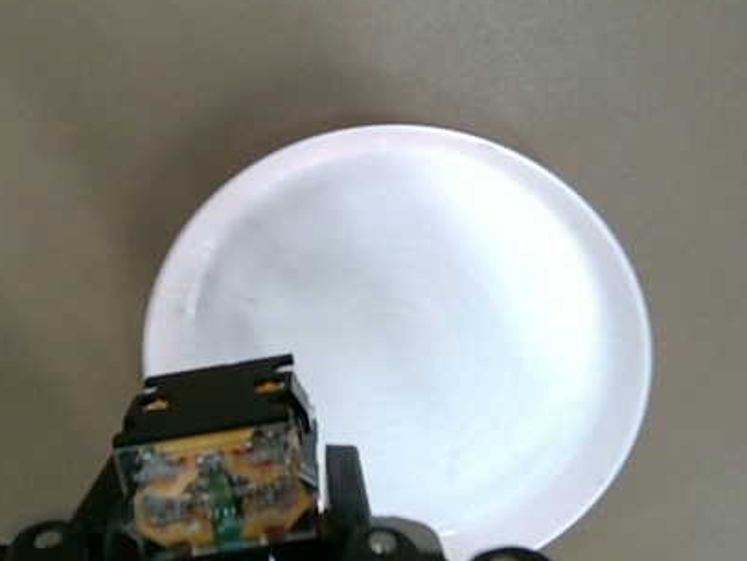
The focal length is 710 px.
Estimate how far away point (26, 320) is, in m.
0.290
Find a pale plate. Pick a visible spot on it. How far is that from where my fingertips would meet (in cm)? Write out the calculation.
Where the fingertips would meet: at (240, 486), depth ≈ 16.4 cm
Pale plate: at (453, 298), depth ≈ 26.6 cm
Forward = object depth - fingertip depth = 26.6 - 16.4 = 10.2 cm
Right of the fingertips ≈ 7.3 cm
Down from the fingertips ≈ -3.3 cm
Straight-line distance = sqrt(forward^2 + right^2 + down^2) = sqrt(10.2^2 + 7.3^2 + (-3.3)^2) = 13.0 cm
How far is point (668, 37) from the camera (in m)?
0.244
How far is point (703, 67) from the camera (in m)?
0.245
